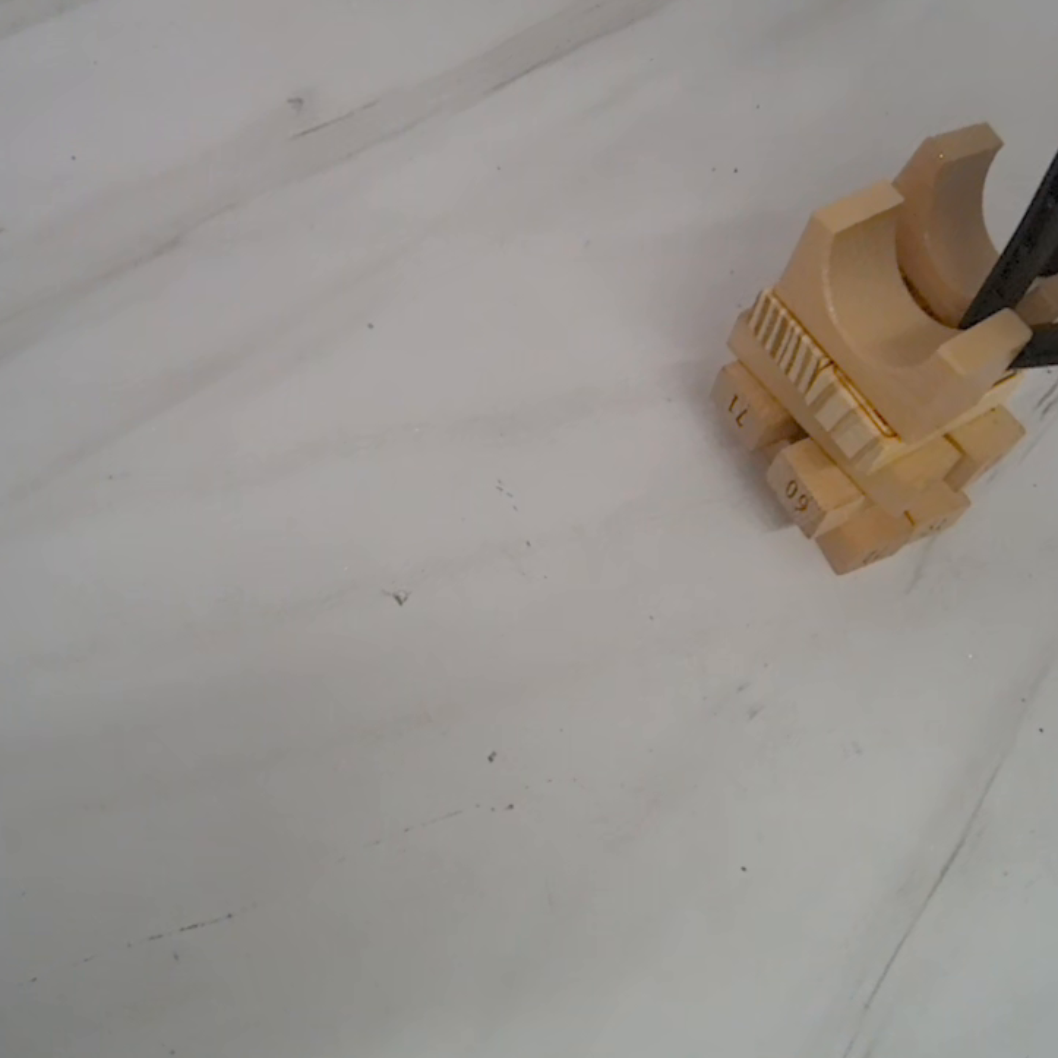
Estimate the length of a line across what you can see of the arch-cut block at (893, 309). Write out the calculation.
True size ≈ 6.3 cm
Edges: (810, 221), (978, 399)
Apparent size = √((978 - 810)² + (399 - 221)²) = 245 px
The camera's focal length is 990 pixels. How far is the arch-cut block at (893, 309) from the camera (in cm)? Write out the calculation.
Depth = focal length × true size / apparent size = 990 × 6.3 / 245 = 25.5 cm
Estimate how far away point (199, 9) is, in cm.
39.2
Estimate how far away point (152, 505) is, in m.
0.290
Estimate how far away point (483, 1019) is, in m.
0.243
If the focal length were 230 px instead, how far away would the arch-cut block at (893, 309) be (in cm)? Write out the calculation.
Depth = focal length × true size / apparent size = 230 × 6.3 / 245 = 5.9 cm
